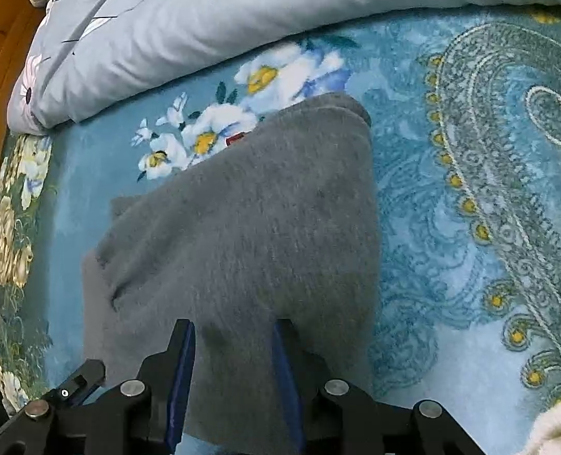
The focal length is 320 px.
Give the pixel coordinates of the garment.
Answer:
[253,223]

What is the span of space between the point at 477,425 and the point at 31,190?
0.703m

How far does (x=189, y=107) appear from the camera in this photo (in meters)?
0.282

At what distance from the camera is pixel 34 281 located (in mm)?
414

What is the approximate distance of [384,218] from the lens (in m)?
0.185

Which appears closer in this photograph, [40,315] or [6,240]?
[40,315]

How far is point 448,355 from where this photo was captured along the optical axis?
0.504 ft

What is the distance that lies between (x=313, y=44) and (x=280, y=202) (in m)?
0.158

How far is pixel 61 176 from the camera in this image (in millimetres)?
401

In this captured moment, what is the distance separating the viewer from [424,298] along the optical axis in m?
0.167

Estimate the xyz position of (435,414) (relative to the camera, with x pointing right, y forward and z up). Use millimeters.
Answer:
(44, 67, -48)

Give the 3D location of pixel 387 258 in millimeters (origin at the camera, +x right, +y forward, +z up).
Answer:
(64, 181, -18)

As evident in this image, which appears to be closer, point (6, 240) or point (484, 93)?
point (484, 93)

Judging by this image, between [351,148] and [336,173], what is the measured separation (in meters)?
0.016

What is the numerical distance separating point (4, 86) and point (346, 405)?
43.99 inches

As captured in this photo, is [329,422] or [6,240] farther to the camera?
[6,240]

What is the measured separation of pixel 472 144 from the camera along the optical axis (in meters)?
0.164

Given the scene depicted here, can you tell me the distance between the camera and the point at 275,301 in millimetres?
134
